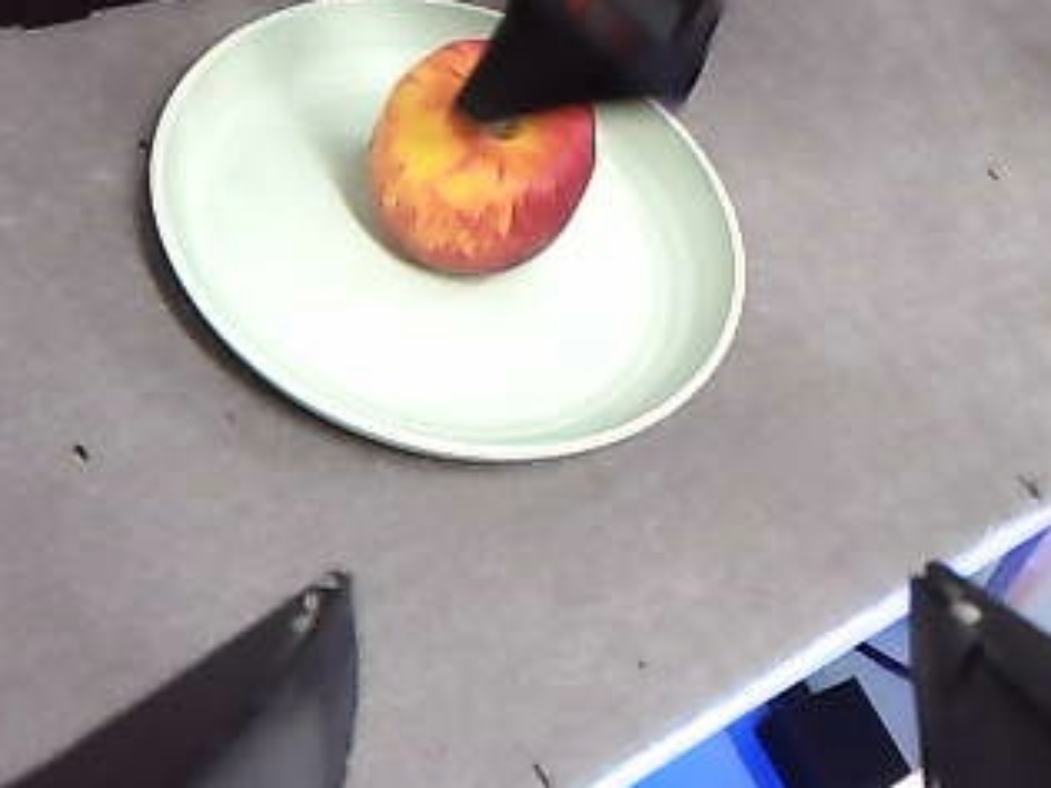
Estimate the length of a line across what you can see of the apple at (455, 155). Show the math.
Real size: about 6.6 cm
Opposite edges: (383, 110), (564, 223)
Apparent size = sqrt((564 - 383)^2 + (223 - 110)^2) = 213 px
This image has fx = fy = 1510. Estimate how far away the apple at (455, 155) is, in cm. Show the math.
Depth = focal length * real size / apparent size = 1510 * 6.6 / 213 = 46.8 cm
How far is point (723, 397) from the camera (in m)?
0.520
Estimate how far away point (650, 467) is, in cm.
49.1
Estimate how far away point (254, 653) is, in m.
0.112
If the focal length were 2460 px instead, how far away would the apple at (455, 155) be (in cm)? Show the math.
Depth = focal length * real size / apparent size = 2460 * 6.6 / 213 = 76.2 cm
